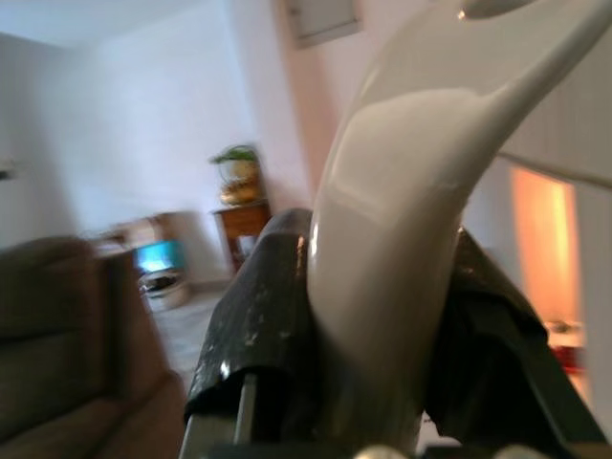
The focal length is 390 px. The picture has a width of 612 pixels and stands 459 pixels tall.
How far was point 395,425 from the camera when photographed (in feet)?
0.23

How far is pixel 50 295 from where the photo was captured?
88.4 cm

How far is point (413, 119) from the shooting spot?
0.08m

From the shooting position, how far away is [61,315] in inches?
35.08

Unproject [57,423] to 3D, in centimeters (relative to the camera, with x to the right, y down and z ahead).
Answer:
(-55.1, 44.2, 86.1)

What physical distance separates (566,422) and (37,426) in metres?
1.11

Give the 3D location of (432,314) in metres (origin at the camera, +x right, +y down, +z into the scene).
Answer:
(0.022, 0.015, 0.066)

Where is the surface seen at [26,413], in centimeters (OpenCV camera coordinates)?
(-62.3, 42.2, 86.6)

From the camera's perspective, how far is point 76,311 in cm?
90.7

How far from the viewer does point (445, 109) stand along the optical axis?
0.242ft

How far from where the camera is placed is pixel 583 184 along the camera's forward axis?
98.6 centimetres

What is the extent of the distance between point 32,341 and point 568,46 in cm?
109.7

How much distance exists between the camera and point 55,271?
2.932 ft

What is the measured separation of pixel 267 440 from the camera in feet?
0.25
